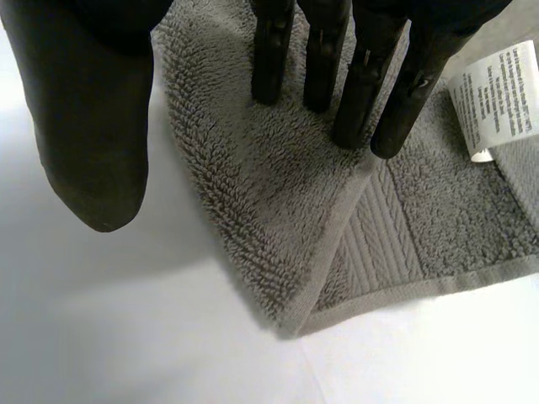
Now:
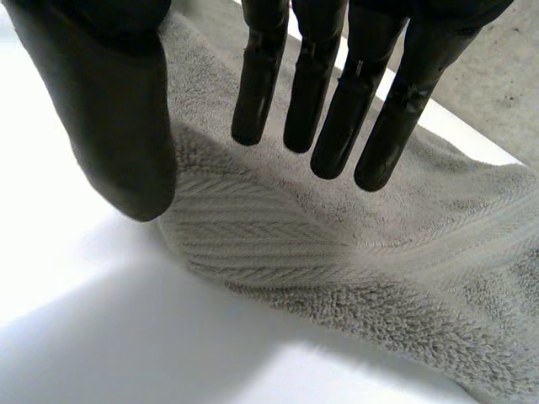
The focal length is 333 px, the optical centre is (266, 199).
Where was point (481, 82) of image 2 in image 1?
out of view
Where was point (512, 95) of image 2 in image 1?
out of view
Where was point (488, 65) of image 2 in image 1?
out of view
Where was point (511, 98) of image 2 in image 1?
out of view
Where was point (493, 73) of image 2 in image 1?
out of view
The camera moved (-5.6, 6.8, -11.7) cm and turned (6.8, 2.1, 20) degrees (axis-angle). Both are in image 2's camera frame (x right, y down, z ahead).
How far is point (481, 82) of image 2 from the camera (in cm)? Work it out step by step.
Match in image 1: out of view, so can't triangulate
Estimated depth: about 63.1 cm
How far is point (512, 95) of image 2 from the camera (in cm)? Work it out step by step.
Match in image 1: out of view, so can't triangulate
Estimated depth: about 60.7 cm
